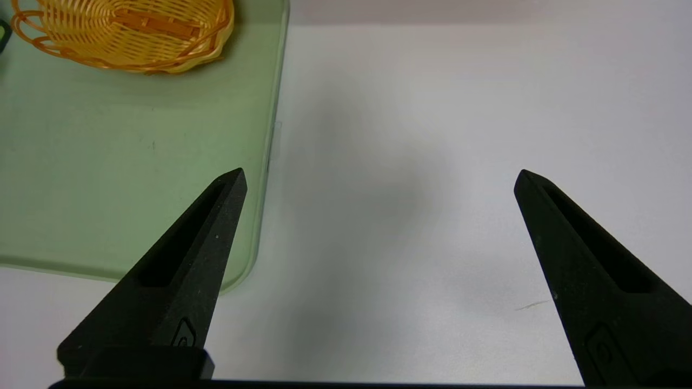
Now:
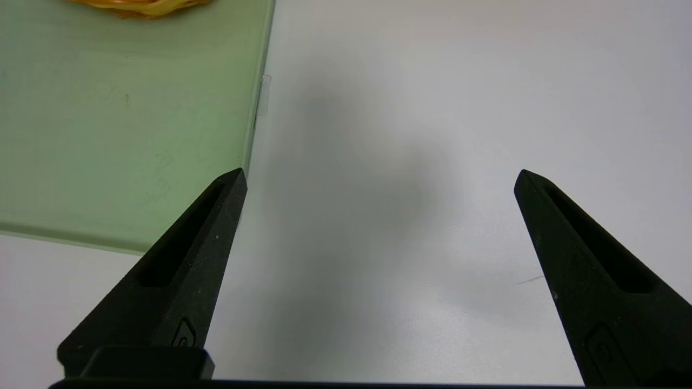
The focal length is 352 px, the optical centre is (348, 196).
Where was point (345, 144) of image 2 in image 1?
[351, 183]
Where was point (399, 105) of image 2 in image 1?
[399, 144]
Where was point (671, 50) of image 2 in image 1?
[648, 85]
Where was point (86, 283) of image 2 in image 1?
hidden
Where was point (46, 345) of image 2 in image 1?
hidden
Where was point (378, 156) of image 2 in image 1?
[381, 193]
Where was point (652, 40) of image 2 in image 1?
[630, 77]
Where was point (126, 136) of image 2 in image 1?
[153, 181]
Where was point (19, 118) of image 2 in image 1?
[59, 168]
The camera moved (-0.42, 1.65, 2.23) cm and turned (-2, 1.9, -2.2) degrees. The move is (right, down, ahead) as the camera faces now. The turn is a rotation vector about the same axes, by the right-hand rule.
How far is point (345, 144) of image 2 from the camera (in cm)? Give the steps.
In image 1: (351, 183)
Lens distortion: small
Corrected for the turn = (351, 183) rotated by (2, -1.9, 2.2) degrees = (340, 171)
Disparity in y = 171 - 144 = 27 px
Pixels from centre = 171 - 196 = -25 px
Depth = (focal length × move down - pixels from centre × move ahead) / disparity = (352 × 1.65 - (-25) × 2.23) / 27 = (580.8 - (-55.75)) / 27 = 636.55 / 27 = 23.6 cm
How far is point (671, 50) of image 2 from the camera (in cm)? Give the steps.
In image 1: (648, 85)
Lens distortion: small
Corrected for the turn = (648, 85) rotated by (2, -1.9, 2.2) degrees = (636, 86)
Disparity in y = 86 - 50 = 36 px
Pixels from centre = 86 - 196 = -110 px
Depth = (focal length × move down - pixels from centre × move ahead) / disparity = (352 × 1.65 - (-110) × 2.23) / 36 = (580.8 - (-245.3)) / 36 = 826.1 / 36 = 22.9 cm
